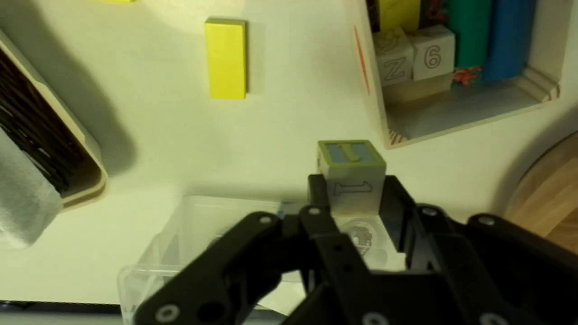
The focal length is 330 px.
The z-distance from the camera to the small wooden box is 23.5cm.
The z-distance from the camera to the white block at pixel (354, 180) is 15.9cm.
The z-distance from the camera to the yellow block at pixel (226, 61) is 25.9cm.
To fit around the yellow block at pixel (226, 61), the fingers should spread 3.1cm.
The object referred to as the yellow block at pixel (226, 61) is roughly 6.1cm long.
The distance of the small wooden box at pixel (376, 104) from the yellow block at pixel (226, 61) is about 12.0cm.
